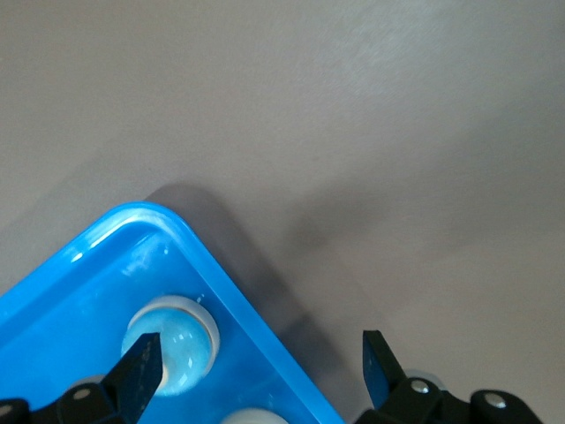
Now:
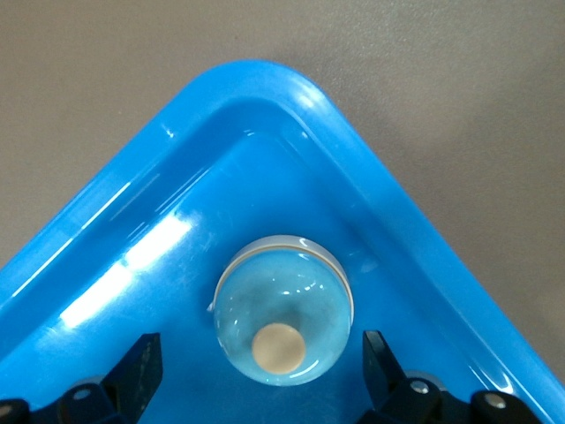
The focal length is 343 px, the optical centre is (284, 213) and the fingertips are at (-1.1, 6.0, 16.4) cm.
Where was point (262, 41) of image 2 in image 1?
[167, 174]
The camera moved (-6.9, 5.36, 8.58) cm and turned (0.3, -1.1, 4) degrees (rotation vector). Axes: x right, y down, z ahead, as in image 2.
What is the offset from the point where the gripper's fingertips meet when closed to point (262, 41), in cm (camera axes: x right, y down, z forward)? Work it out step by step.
Match in image 1: (167, 174)
Lens distortion: small
Without the rotation = (167, 174) rotated by (-0.3, 1.1, -4) degrees = (172, 184)
Shift in y = 184 - 41 = 143 px
Pixels from centre = 184 - 213 = -29 px
Depth = (focal length × move down - pixels from centre × move ahead) / shift = (343 × 5.36 - (-29) × 8.58) / 143 = (1838.48 - (-248.82)) / 143 = 2087.3 / 143 = 14.6 cm
Right of the camera = (x - centre x) × depth / focal length = (262 - 284) × 14.6 / 343 = -0.9 cm
Down from the camera = (y - centre y) × depth / focal length = (41 - 213) × 14.6 / 343 = -7.3 cm
From the fingertips = (right, down, depth) - fingertips = (-0.9, -7.3, 14.6) - (-1.1, 6.0, 16.4) = (0.2, -13.3, -1.8) cm
Between the fingers? no
